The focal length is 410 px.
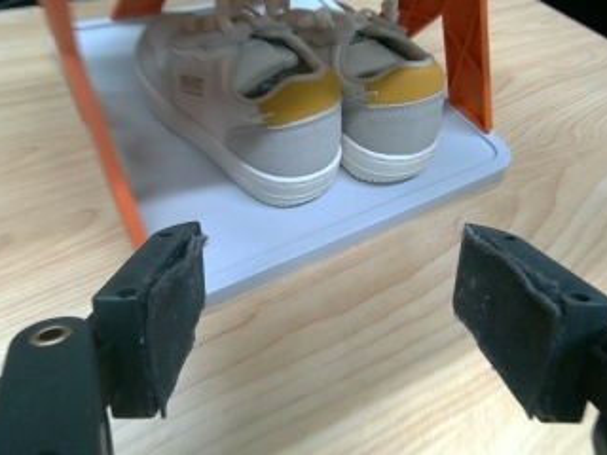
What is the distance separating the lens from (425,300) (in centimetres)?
21.2

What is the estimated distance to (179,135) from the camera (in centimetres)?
25.1

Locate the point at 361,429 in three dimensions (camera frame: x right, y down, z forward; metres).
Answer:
(0.024, 0.083, 0.170)

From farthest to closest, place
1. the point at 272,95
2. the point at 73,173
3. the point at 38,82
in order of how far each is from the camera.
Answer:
the point at 38,82
the point at 73,173
the point at 272,95

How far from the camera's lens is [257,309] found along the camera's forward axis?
7.72 inches

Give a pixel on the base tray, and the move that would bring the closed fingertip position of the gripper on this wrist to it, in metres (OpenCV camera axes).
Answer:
(344, 222), offset (0.016, -0.010, 0.111)

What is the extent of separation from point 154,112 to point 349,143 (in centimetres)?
12.3

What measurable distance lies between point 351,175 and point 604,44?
35.8 cm

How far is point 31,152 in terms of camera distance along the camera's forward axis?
23.7cm

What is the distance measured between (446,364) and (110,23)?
333mm

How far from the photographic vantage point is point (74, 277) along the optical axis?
7.61 inches

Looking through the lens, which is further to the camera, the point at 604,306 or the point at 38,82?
the point at 38,82

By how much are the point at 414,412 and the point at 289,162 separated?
130 mm

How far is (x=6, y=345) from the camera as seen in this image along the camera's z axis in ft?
0.558

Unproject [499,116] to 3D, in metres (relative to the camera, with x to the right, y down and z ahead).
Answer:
(0.150, -0.085, 0.320)

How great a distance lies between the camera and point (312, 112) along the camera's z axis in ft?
0.657

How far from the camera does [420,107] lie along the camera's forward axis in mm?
218

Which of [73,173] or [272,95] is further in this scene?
[73,173]
